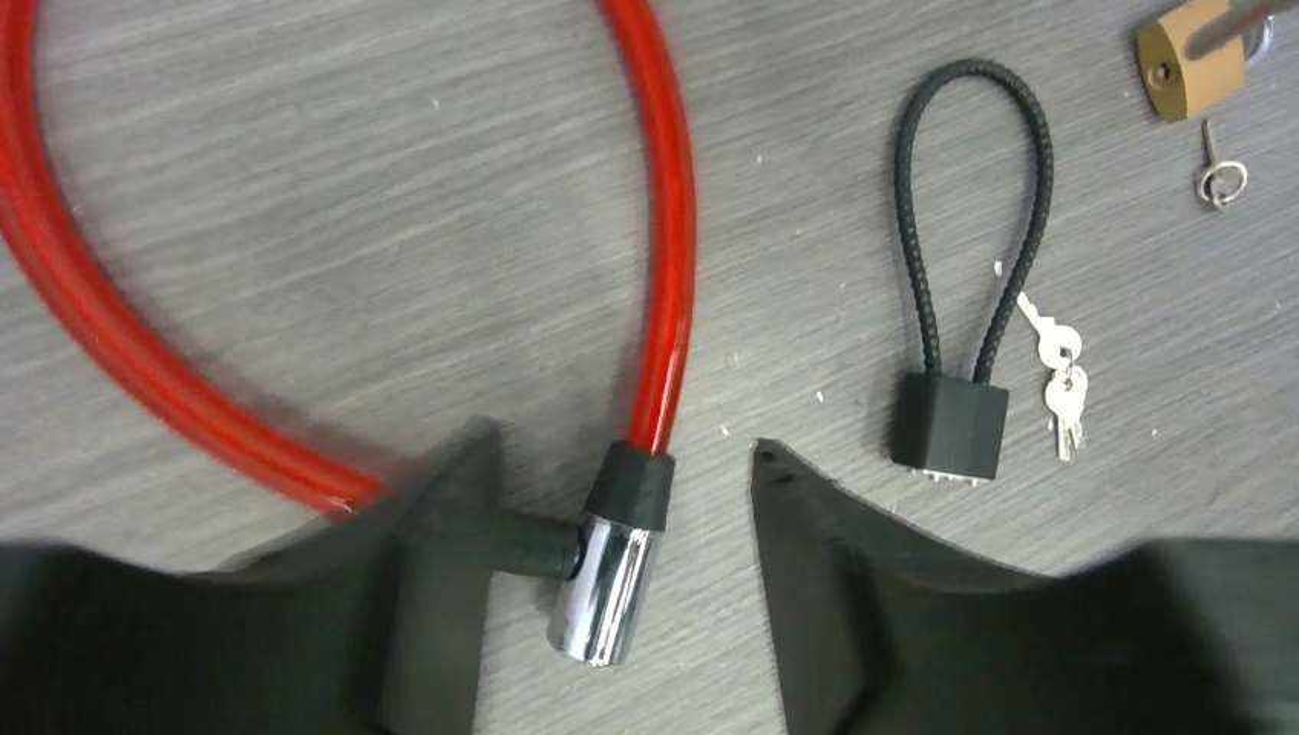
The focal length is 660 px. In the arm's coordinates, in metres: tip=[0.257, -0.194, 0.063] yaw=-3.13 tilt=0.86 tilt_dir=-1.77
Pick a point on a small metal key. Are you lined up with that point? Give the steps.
Small metal key: at (1066, 389)
Going straight down, the gripper lands at: (597, 423)
Gap right in the picture: about 0.173 m
Gap up in the picture: about 0.007 m
Picture right, in the arm's axes = (cos(yaw), sin(yaw)) = (cos(-3.13), sin(-3.13)) = (-1.000, -0.012)
Picture up, in the arm's axes = (-sin(yaw), cos(yaw)) = (0.012, -1.000)
Move = gap right * picture right + gap up * picture up = 0.173 * (-1.000, -0.012) + 0.007 * (0.012, -1.000) = (-0.173, -0.009) m
New position = tip + move = (0.257, -0.194) + (-0.173, -0.009) = (0.084, -0.203) m
Distance to move = sqrt((-0.173)^2 + (-0.009)^2) = 0.173 m
Lined up (within 0.02 m)? 0.173 >= 0.02, so no
